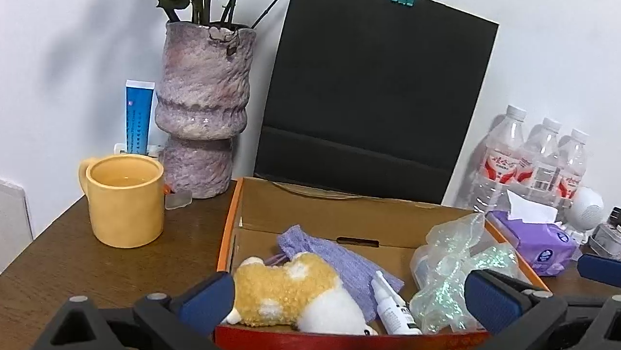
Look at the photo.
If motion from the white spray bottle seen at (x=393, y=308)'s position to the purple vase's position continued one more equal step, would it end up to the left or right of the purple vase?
left
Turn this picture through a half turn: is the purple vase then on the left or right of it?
right
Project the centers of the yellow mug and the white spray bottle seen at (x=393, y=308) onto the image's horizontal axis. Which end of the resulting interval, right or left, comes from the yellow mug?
left
